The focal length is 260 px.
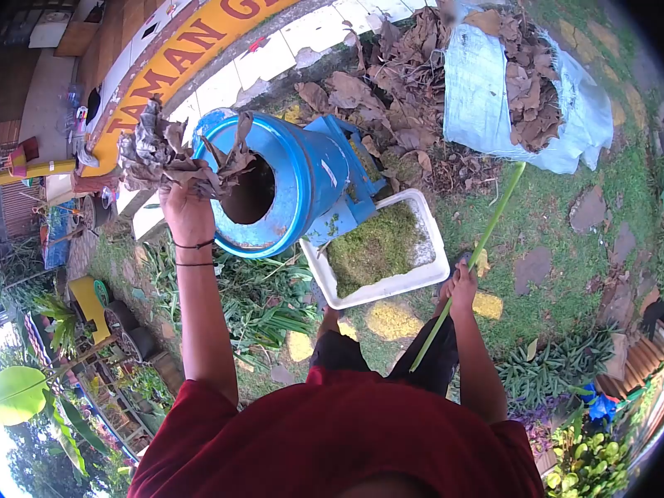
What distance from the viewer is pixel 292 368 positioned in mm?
1693

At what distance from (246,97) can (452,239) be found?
124.5 cm

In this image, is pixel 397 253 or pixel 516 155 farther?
pixel 397 253

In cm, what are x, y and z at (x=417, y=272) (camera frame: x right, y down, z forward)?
(41.7, 11.2, 118.8)

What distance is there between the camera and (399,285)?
1201mm

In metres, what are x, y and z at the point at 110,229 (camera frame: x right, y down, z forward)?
(-2.194, -0.219, 1.814)

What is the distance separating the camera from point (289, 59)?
96.2 cm

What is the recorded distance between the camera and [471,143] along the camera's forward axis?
2.690 ft

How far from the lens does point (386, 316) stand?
1379mm

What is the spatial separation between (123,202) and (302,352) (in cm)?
192.1

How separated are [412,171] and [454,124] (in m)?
0.37

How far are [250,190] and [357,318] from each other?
39.47 inches

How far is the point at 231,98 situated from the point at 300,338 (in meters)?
1.51

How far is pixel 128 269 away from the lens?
88.23 inches

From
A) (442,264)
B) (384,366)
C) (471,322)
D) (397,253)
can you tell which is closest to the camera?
(471,322)

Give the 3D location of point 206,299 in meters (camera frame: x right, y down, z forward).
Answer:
(-0.187, 0.075, 0.345)

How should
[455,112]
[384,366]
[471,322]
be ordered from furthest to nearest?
[384,366] → [455,112] → [471,322]

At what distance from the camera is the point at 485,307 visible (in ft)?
3.84

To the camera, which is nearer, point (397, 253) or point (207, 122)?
point (207, 122)

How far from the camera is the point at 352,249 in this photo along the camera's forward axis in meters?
1.22

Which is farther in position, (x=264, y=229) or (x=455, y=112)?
(x=455, y=112)

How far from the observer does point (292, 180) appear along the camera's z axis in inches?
17.96

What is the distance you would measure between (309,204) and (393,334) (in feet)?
3.85
